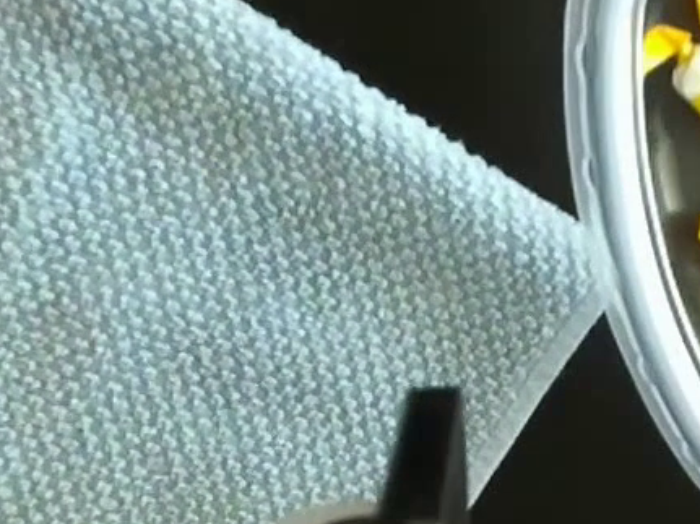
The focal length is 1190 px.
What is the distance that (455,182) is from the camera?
29.0 centimetres

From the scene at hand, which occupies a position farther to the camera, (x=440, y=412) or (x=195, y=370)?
(x=195, y=370)

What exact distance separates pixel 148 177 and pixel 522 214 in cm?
8.9

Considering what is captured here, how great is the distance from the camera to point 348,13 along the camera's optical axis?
0.29 meters

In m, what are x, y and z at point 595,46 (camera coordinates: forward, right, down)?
(0.244, 0.051, -0.045)

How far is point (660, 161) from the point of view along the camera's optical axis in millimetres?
295

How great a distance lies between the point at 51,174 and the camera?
29.6cm

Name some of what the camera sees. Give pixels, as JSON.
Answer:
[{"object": "clear bowl", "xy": [603, 67]}]

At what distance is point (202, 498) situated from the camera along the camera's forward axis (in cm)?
31.8

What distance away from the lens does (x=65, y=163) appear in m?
0.30

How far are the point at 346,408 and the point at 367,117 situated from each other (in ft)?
0.25

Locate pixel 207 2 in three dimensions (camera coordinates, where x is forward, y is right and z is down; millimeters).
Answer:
(285, -31, -59)

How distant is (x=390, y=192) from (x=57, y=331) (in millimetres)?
88

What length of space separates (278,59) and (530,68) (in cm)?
6.0

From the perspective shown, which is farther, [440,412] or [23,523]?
[23,523]

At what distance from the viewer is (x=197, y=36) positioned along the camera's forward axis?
285mm

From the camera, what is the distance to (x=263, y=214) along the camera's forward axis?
0.30 metres
